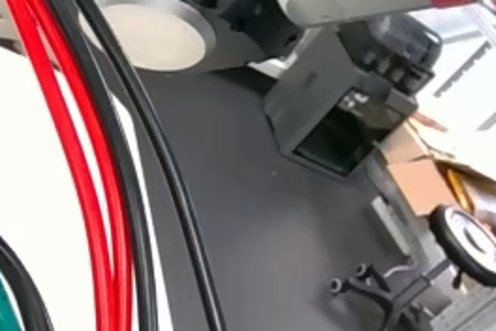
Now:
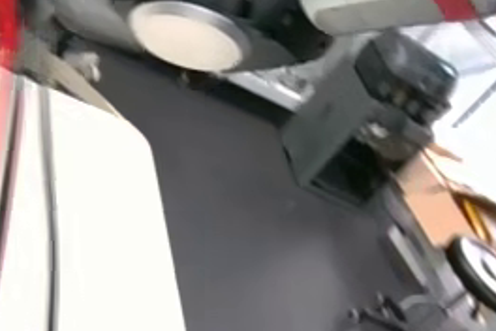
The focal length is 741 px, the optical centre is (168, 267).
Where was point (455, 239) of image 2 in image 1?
[439, 209]
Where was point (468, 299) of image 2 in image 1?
[451, 269]
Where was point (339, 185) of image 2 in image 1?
[322, 154]
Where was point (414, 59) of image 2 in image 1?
[398, 26]
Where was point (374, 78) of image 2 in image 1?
[359, 46]
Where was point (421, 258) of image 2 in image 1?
[405, 228]
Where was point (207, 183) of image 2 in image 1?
[190, 153]
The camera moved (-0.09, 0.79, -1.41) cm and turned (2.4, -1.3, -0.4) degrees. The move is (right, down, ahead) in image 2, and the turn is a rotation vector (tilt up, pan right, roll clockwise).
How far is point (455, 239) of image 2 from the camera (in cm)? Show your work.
In image 1: (439, 209)
Lens distortion: small
Without the rotation = (439, 209) rotated by (-2.4, 1.3, 0.4) degrees = (458, 242)
Disparity in x = 458 - 455 = 3 px, too small to triangulate
Depth by eye ≈ 256.4 cm
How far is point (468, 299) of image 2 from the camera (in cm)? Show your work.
In image 1: (451, 269)
Lens distortion: small
Without the rotation = (451, 269) rotated by (-2.4, 1.3, 0.4) degrees = (471, 302)
Disparity in x = 471 - 468 = 3 px, too small to triangulate
Depth by eye ≈ 301.4 cm
